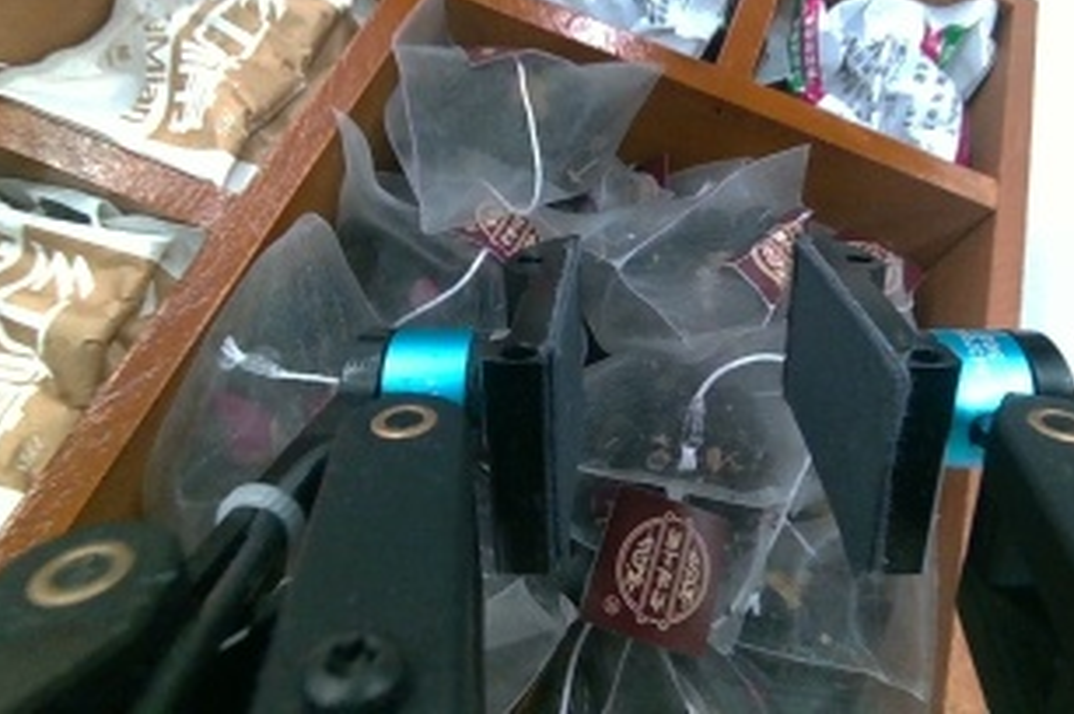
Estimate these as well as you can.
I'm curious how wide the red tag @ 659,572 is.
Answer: 19 mm
